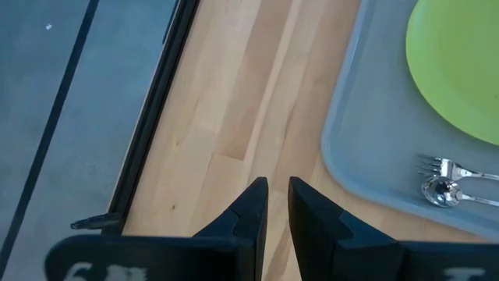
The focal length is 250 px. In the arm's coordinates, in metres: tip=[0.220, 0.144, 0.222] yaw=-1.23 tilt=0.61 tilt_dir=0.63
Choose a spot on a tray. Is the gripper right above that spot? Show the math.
Tray: at (371, 119)
Where the gripper would land: (295, 197)
Offset right in the image ≈ 0.101 m
Offset up in the image ≈ 0.097 m
Image right, in the arm's axes = (cos(yaw), sin(yaw)) = (cos(-1.23), sin(-1.23)) = (0.334, -0.942)
Image up, in the arm's axes = (-sin(yaw), cos(yaw)) = (0.942, 0.334)
Move = offset right · image right + offset up · image up = 0.101 · (0.334, -0.942) + 0.097 · (0.942, 0.334) = (0.125, -0.063) m
Target = tip + move = (0.220, 0.144) + (0.125, -0.063) = (0.345, 0.081) m
Distance to move = √(0.125² + (-0.063)²) = 0.140 m
Lined up (within 0.02 m)? 0.140 ≥ 0.02, so no
